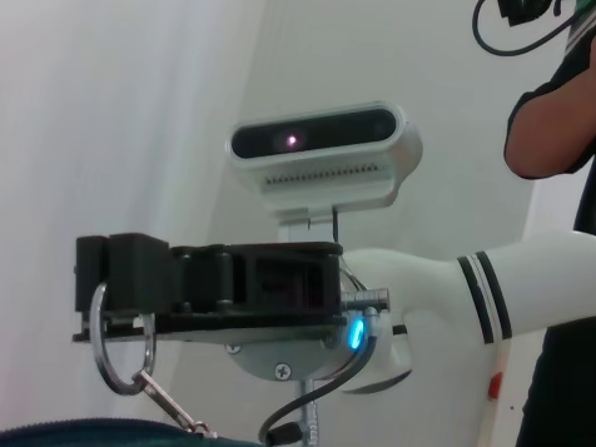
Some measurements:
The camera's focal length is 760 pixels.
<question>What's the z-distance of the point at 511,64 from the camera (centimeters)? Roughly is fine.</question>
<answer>Around 142 centimeters</answer>
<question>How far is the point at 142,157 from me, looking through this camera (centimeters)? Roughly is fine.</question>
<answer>Around 101 centimeters</answer>
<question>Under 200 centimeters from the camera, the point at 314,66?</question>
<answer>Yes</answer>
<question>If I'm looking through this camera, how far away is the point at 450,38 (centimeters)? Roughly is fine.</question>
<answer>Around 142 centimeters</answer>
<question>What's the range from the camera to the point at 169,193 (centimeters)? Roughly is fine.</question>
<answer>Around 115 centimeters</answer>
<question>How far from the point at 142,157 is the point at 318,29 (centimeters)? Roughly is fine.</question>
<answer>Around 54 centimeters</answer>
